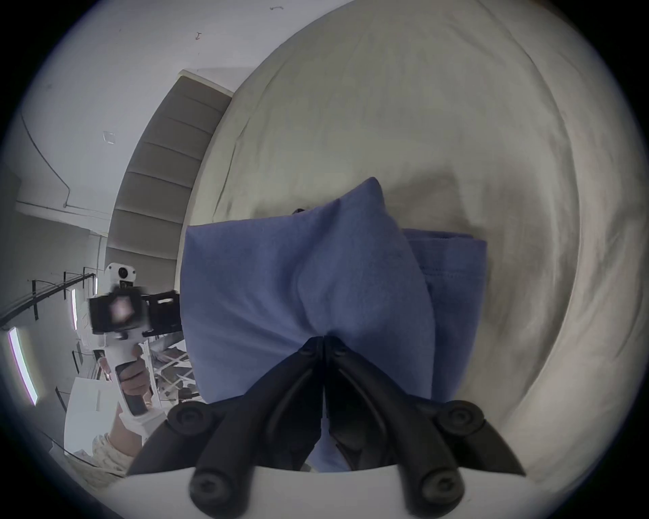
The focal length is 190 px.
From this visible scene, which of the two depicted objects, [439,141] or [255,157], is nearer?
[439,141]

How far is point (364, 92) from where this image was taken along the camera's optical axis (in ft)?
0.449

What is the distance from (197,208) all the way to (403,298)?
23.87 inches

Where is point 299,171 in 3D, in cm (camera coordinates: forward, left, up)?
(17.6, 2.4, 8.7)

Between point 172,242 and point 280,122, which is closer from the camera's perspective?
point 280,122

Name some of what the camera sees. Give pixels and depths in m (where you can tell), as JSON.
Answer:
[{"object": "blue fabric", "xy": [297, 274]}, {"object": "padded headboard", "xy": [165, 168], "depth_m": 0.582}]

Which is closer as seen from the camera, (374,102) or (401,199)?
(401,199)

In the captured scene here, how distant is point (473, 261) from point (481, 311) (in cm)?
2.6

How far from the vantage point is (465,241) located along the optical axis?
0.079 metres

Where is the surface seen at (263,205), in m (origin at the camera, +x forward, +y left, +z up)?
(0.209, 0.070, 0.063)

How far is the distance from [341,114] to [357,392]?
0.703 feet

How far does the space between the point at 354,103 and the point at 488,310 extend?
0.642 feet

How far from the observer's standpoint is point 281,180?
19.4 centimetres

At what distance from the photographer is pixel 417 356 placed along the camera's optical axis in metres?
0.081

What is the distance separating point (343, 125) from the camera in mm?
148

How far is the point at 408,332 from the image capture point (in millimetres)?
85

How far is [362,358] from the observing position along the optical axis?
78 mm

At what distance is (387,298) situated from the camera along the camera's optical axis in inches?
3.53
